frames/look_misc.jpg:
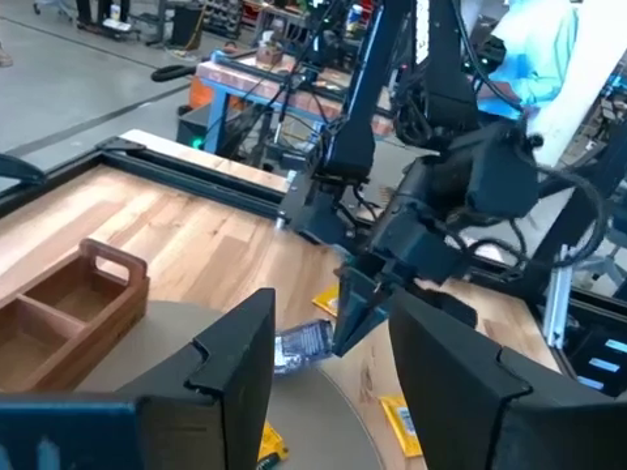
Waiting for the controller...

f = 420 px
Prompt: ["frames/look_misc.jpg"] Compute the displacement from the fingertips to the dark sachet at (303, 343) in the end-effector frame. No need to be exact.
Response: left 0.01 m, down 0.18 m, forward 0.25 m

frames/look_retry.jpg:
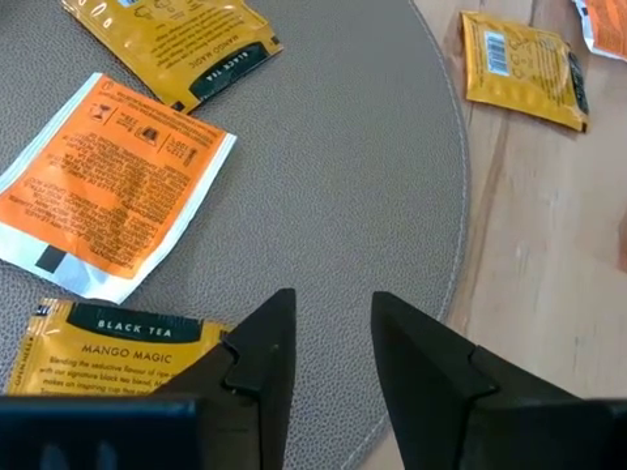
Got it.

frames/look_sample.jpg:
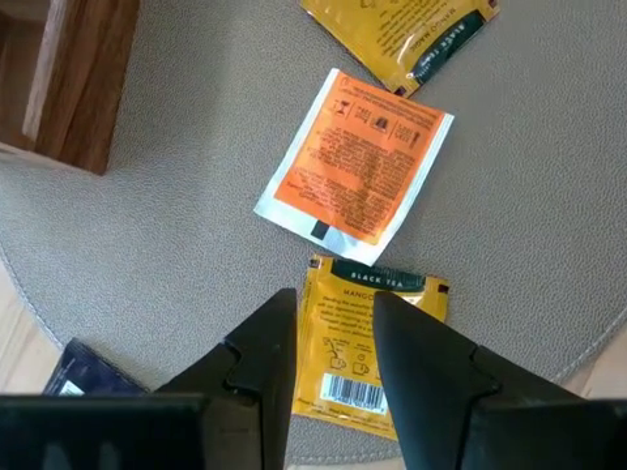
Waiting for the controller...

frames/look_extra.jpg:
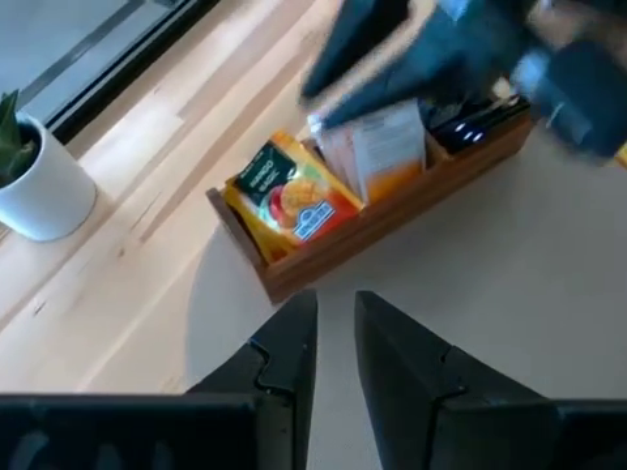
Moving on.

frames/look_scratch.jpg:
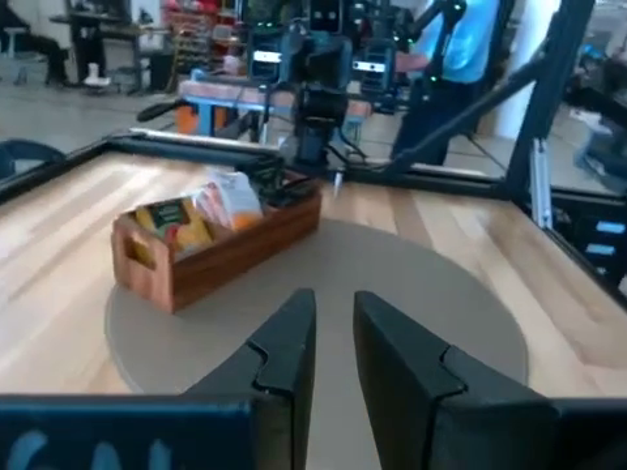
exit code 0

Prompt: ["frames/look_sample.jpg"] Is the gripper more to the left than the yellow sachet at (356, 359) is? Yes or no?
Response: yes

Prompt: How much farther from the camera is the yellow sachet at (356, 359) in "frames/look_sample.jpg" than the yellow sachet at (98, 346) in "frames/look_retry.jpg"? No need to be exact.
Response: 0.08 m

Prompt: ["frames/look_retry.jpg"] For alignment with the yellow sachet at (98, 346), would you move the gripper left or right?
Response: left

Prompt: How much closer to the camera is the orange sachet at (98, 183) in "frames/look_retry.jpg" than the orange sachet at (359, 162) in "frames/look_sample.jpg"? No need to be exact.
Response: 0.07 m

